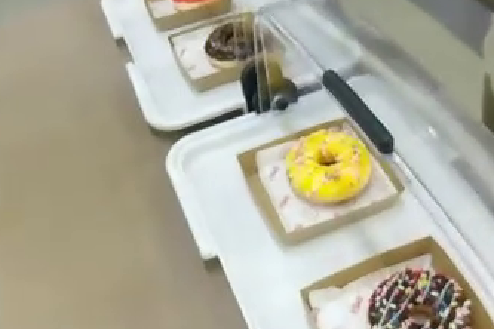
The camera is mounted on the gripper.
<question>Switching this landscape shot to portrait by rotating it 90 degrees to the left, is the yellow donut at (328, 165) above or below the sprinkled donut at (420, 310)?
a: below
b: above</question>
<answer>a</answer>
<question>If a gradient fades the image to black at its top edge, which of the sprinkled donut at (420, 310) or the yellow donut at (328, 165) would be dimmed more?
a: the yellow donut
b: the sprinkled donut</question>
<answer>a</answer>
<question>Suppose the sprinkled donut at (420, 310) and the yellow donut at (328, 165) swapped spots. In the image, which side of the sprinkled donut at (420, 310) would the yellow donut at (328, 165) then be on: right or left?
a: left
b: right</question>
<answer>b</answer>
